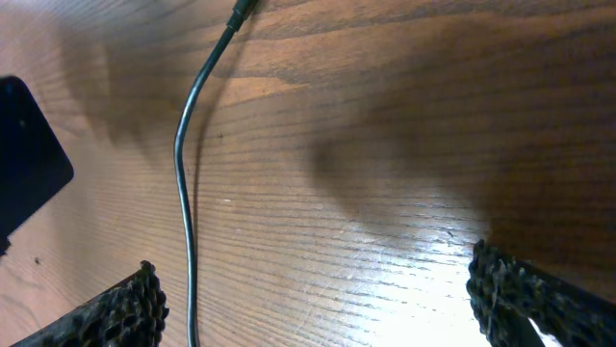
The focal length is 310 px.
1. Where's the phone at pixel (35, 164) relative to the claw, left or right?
left
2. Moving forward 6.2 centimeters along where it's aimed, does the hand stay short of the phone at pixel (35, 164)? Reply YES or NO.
YES
